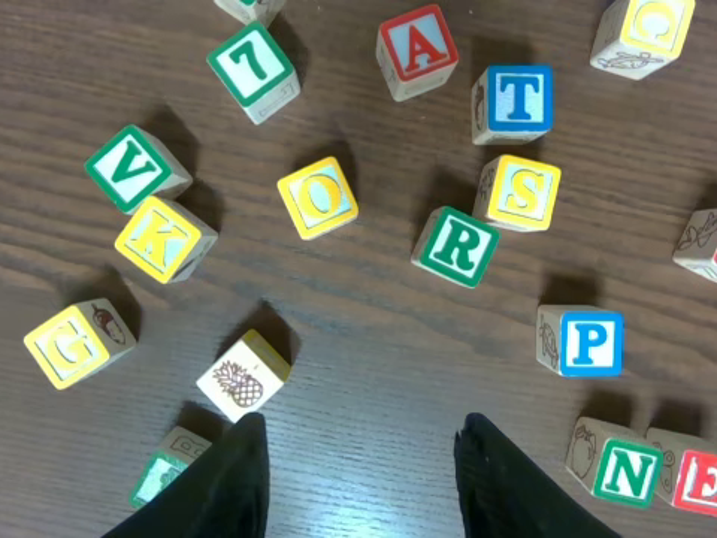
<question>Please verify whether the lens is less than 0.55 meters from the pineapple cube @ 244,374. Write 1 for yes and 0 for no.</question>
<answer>1</answer>
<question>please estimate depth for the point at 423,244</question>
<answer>0.230 meters</answer>
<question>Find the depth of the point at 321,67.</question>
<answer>0.249 meters</answer>
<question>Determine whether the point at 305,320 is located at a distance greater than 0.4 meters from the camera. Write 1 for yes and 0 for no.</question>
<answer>0</answer>
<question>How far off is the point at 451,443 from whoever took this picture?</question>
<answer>0.259 meters</answer>
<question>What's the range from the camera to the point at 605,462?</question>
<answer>0.230 meters</answer>
